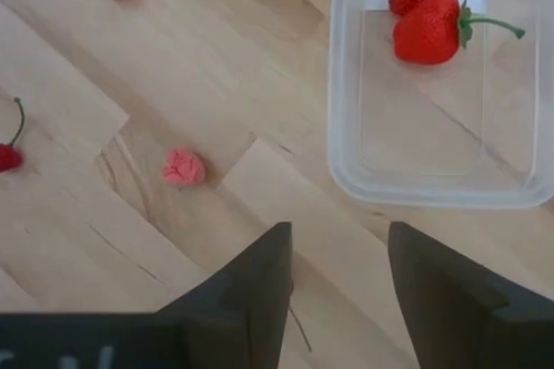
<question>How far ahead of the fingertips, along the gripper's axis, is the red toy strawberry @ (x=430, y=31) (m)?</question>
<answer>Approx. 0.129 m.</answer>
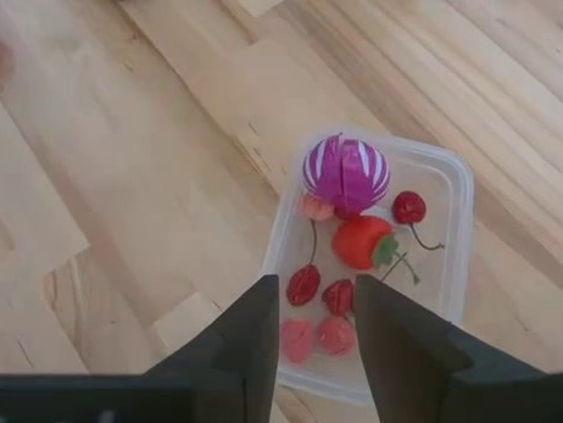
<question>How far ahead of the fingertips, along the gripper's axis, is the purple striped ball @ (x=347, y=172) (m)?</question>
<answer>Approx. 0.138 m.</answer>
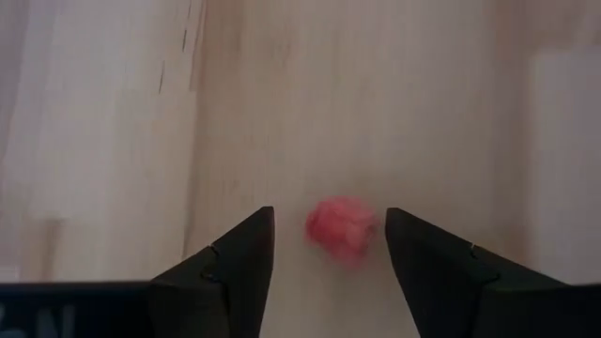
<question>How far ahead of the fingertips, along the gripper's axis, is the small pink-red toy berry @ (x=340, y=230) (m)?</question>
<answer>Approx. 0.010 m.</answer>
